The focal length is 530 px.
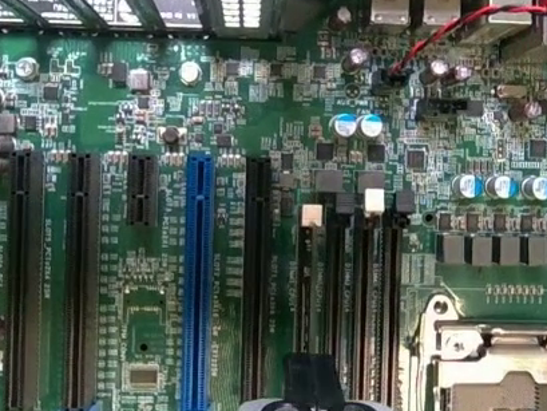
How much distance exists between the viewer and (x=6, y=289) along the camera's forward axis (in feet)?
0.614

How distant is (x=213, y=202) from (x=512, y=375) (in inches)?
4.95

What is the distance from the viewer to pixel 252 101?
189 mm

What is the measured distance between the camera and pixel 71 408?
0.182m

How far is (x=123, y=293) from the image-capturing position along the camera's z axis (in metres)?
0.191

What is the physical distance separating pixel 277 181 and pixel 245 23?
0.056m

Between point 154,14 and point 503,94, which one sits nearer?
point 154,14

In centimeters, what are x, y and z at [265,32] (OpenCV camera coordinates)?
(-0.3, -6.1, 18.1)

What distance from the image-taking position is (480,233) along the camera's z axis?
0.195m

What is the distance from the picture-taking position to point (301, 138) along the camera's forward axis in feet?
0.626

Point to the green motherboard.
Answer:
(146, 287)

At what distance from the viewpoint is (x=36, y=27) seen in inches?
7.15

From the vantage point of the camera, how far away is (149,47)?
187mm

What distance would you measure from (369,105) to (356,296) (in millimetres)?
69

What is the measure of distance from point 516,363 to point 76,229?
16.3 cm

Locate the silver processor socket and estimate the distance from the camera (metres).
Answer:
(515, 378), 0.196 metres

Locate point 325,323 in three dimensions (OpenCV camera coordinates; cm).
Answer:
(1.9, 4.2, 19.2)

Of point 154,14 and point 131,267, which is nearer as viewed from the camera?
point 154,14
